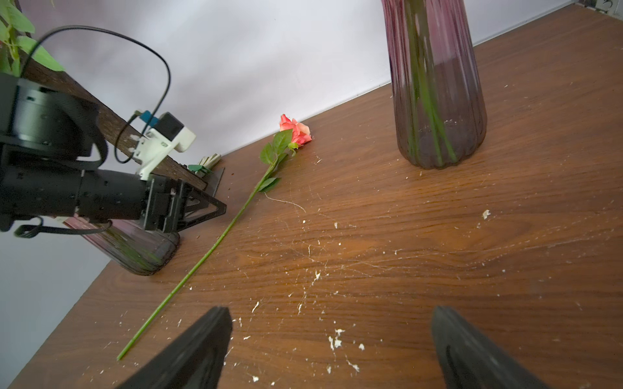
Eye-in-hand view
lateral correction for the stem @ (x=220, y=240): left
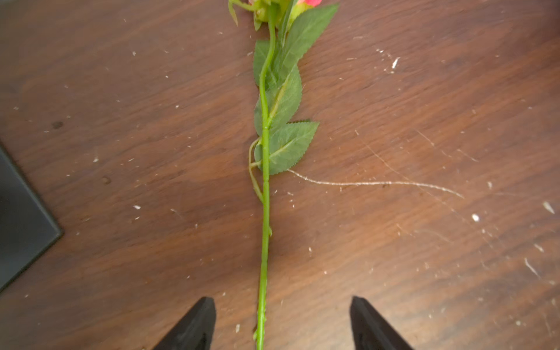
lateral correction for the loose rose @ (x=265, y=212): left
